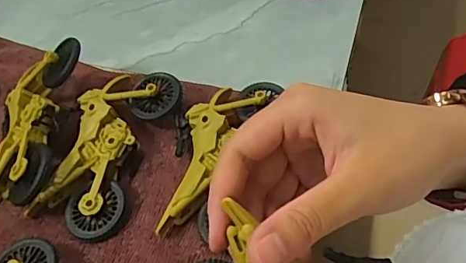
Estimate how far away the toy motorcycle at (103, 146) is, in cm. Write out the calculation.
Opposite edges: (161, 72), (77, 237)
Physical size: about 12.1 cm
Size in the image = sqrt((161 - 77)^2 + (237 - 72)^2) = 185 px
Focal length: about 490 px
Depth = focal length * physical size / size in the image = 490 * 12.1 / 185 = 32.0 cm
